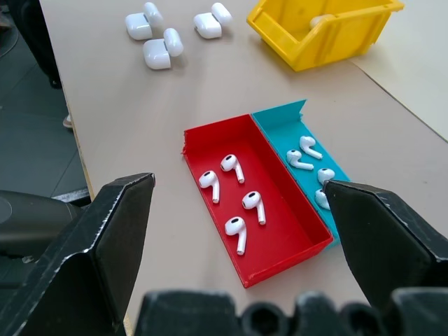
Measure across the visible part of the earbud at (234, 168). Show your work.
Real size ≈ 2.6 cm
Edge pixels: (224, 158), (243, 177)
Apparent size = √((243 - 224)² + (177 - 158)²) = 27 px
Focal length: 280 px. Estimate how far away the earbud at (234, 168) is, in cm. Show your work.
Distance from the camera = focal length · real size / apparent size = 280 · 2.6 / 27 = 27.0 cm
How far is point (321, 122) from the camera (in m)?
0.324
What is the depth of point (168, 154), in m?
0.277
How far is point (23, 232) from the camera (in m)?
0.369
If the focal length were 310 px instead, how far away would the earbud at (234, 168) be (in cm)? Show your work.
Distance from the camera = focal length · real size / apparent size = 310 · 2.6 / 27 = 29.9 cm
